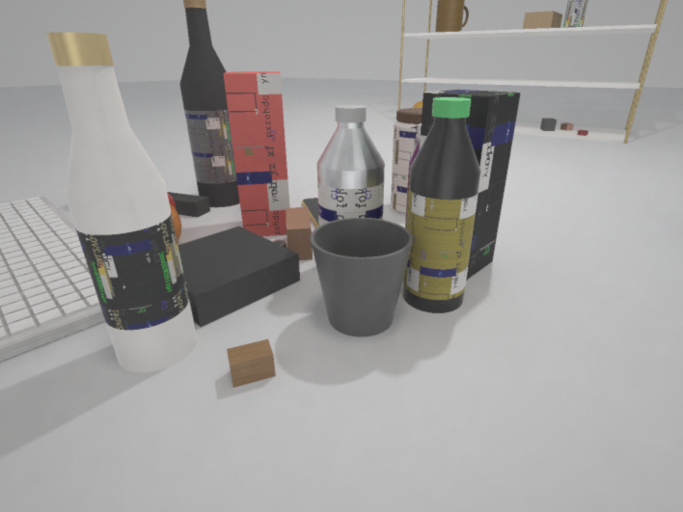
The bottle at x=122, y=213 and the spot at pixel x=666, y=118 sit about 2.102 meters from each other.
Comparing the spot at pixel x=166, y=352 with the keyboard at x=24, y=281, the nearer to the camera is the spot at pixel x=166, y=352.
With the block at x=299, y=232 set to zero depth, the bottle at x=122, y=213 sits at -0.203 meters.
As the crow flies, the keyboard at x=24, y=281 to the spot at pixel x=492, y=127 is 0.482 meters.
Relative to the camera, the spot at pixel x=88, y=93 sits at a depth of 0.236 meters.
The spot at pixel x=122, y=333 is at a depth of 0.295 meters.
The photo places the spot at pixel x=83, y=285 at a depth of 0.396 meters.
